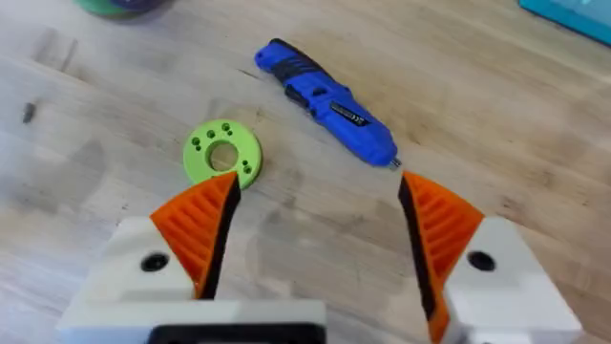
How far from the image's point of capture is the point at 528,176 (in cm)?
44.4

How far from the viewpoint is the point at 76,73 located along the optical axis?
0.435 metres

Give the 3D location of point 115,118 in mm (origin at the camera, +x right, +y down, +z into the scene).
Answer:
(-240, -59, 430)

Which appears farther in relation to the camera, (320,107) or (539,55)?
(539,55)

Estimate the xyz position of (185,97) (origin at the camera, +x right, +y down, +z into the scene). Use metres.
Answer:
(-0.155, -0.087, 0.437)

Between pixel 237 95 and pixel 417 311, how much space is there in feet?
1.121

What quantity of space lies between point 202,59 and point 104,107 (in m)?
0.134

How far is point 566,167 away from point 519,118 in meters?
0.086

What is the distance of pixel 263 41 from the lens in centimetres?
45.3

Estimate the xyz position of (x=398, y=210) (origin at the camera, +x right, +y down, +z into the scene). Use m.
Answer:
(0.109, 0.053, 0.426)

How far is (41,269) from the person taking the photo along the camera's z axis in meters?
0.405

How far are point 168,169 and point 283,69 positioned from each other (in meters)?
0.183

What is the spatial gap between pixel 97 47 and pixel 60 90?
2.76 inches

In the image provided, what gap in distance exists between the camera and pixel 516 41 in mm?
474

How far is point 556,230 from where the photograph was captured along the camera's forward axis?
0.435 m

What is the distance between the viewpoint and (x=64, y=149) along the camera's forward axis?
422 millimetres

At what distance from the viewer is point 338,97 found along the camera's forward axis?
394 millimetres

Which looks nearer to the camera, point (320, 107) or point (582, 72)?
point (320, 107)

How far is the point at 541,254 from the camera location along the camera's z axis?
429 mm

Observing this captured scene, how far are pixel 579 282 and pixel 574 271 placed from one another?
13 millimetres

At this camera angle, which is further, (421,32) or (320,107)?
(421,32)
